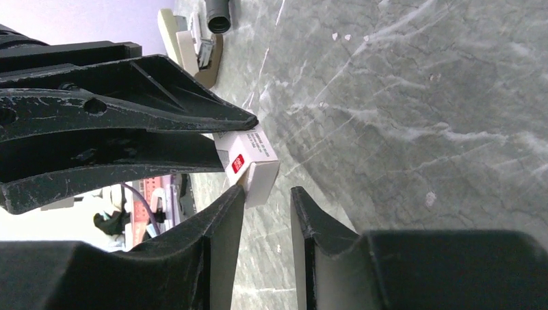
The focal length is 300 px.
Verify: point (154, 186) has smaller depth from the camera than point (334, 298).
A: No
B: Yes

A: No

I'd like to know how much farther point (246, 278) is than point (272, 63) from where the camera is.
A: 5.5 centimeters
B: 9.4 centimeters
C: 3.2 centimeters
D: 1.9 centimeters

A: 5.5 centimeters

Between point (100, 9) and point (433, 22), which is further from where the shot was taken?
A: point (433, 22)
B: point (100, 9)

B: point (100, 9)

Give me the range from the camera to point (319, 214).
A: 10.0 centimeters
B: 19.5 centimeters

A: 10.0 centimeters

